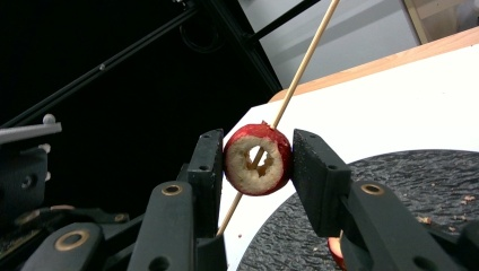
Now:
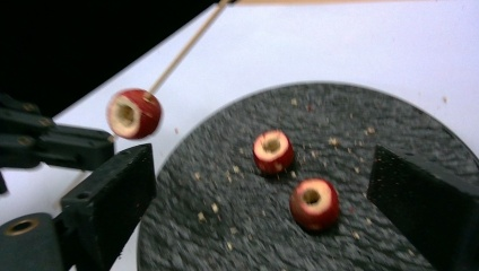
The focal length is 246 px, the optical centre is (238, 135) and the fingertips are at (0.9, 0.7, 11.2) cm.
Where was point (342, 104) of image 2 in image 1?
[417, 174]
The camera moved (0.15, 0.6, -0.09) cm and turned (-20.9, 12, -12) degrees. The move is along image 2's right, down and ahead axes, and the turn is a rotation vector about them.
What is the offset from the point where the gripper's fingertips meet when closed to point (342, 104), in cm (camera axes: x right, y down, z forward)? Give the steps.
Same point in image 1: (417, 174)
Lens distortion: small
Corrected for the turn = (417, 174) rotated by (20.9, -12, 12) degrees = (345, 112)
Shift in y = 112 - 104 = 8 px, too small to triangulate
Depth ~ 19.4 cm
Right of the camera = (x - centre x) * depth / focal length = (342 - 238) * 19.4 / 246 = 8.2 cm
Down from the camera = (y - centre y) * depth / focal length = (104 - 135) * 19.4 / 246 = -2.4 cm
Offset = (right, down, depth) - fingertips = (8.2, -2.4, 19.4) - (0.9, 0.7, 11.2) = (7.3, -3.1, 8.2) cm
Is that point where the fingertips would close? no
